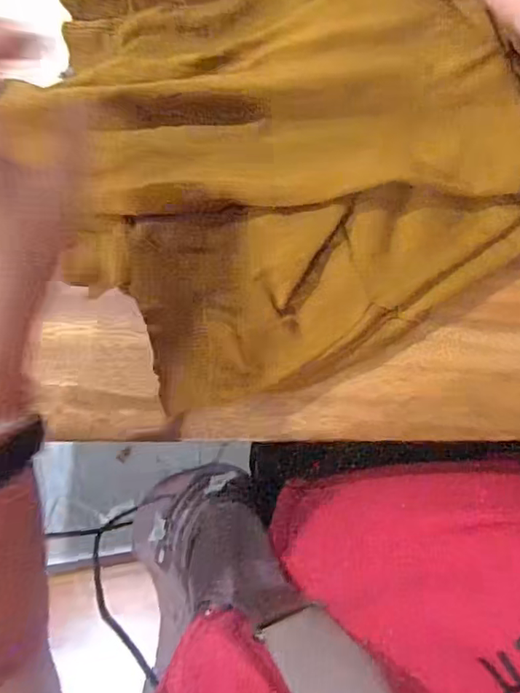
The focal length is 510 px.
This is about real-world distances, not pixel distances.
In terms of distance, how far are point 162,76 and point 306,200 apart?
0.123 meters

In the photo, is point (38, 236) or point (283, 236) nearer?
point (38, 236)

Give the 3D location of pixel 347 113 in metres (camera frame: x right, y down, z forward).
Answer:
(0.056, -0.148, 0.304)

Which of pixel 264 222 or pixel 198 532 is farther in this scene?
pixel 198 532

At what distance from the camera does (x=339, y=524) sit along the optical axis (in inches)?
13.84

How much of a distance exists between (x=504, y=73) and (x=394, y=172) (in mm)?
93

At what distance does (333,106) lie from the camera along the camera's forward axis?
30.5cm

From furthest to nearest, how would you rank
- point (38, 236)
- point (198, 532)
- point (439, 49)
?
1. point (198, 532)
2. point (439, 49)
3. point (38, 236)

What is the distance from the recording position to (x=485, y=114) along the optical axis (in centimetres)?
28.3

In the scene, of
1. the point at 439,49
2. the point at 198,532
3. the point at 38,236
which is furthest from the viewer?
the point at 198,532

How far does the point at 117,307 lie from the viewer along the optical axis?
38.9 centimetres

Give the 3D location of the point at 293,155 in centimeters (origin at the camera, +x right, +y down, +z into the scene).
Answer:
(2.4, -12.2, 31.4)

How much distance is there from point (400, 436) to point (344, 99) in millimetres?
218

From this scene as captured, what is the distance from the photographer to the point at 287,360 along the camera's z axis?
1.046 ft

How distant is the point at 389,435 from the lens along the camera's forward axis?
1.069 ft

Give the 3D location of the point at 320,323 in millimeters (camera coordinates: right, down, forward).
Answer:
(41, -15, 317)

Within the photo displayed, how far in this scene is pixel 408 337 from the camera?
1.020 feet

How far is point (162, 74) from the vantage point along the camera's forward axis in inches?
13.11

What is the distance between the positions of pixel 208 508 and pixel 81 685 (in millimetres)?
249

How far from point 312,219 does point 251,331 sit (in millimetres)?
80

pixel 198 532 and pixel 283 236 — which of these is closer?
pixel 283 236

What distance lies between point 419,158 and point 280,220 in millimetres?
97

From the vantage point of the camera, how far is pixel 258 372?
0.321m
